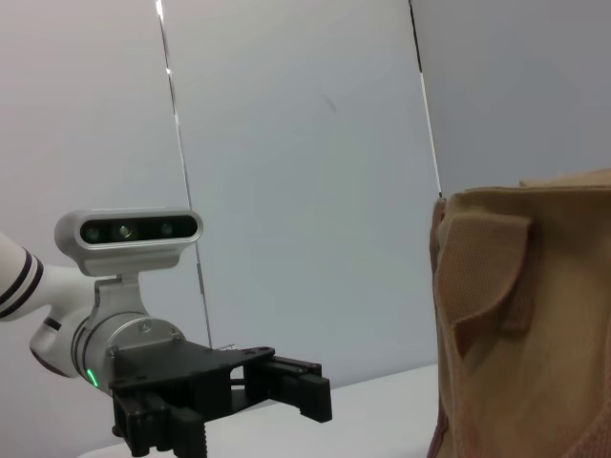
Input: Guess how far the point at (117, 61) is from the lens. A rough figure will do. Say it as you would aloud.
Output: Eight hundred seventy-eight millimetres.
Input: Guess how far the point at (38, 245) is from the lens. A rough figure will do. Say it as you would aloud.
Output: Eight hundred thirty-four millimetres.
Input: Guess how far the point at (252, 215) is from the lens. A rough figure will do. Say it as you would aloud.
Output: Nine hundred twenty-nine millimetres.
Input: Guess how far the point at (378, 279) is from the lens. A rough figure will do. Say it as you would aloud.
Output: Nine hundred ninety-one millimetres.
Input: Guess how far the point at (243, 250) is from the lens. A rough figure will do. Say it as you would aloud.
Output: Nine hundred twenty-three millimetres.
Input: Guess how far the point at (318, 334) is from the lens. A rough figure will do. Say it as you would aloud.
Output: Nine hundred fifty-four millimetres.
